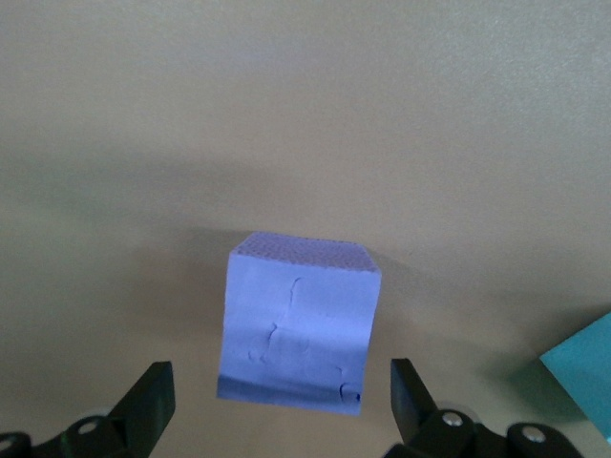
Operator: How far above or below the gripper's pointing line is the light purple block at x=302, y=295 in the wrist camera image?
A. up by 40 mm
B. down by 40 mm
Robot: A
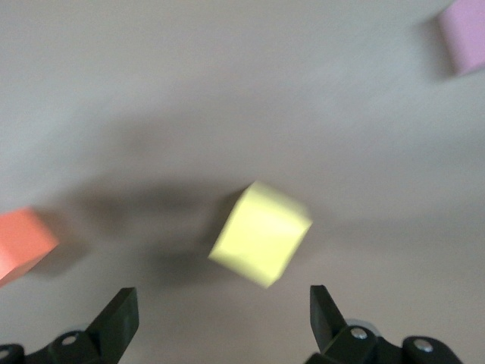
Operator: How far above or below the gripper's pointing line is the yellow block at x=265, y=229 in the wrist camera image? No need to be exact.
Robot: Up by 13 mm
